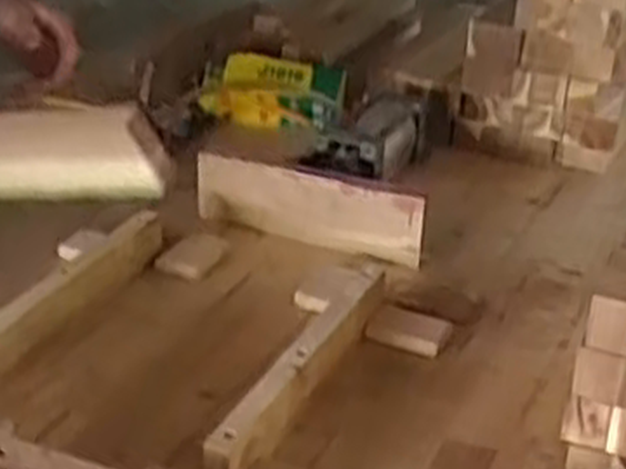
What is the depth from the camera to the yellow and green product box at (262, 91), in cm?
132.5
